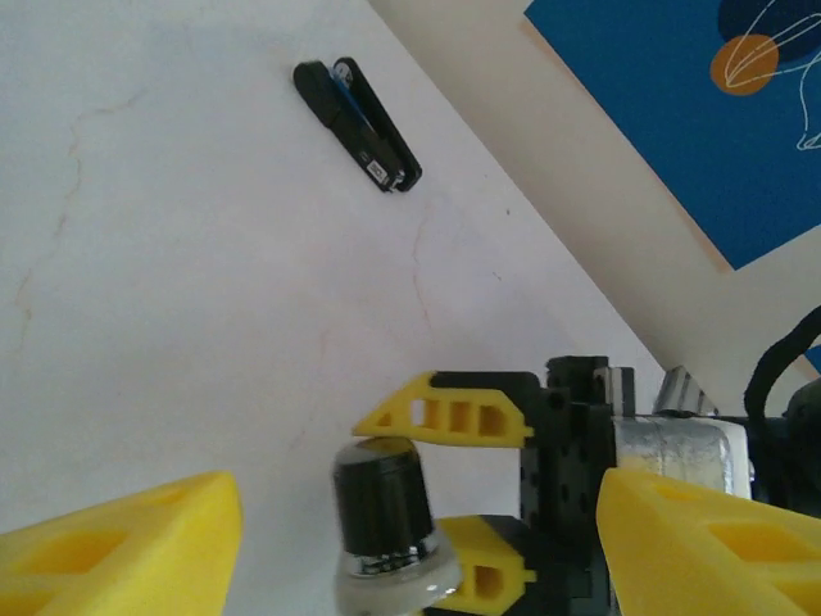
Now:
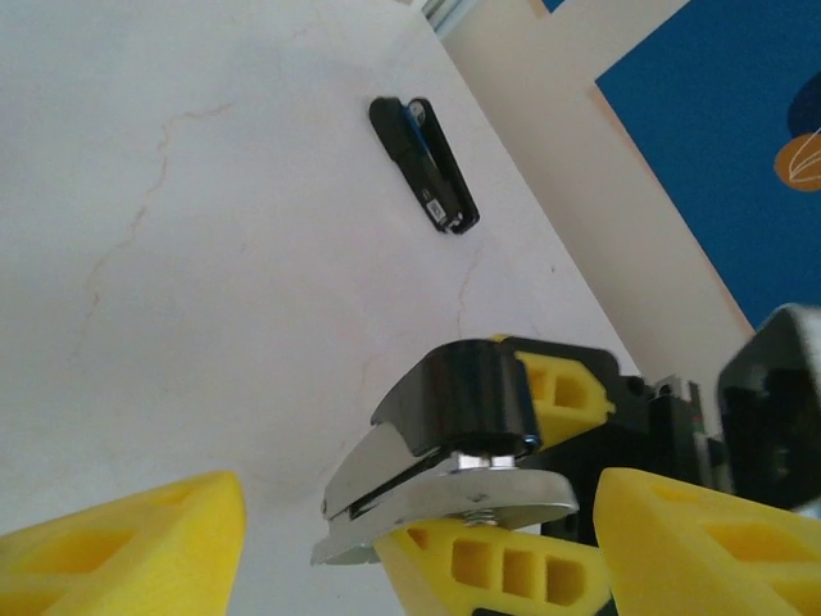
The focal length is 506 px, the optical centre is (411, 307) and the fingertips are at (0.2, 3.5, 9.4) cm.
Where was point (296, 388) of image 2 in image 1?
[256, 370]
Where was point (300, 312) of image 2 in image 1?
[249, 296]
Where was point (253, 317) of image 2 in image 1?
[200, 308]
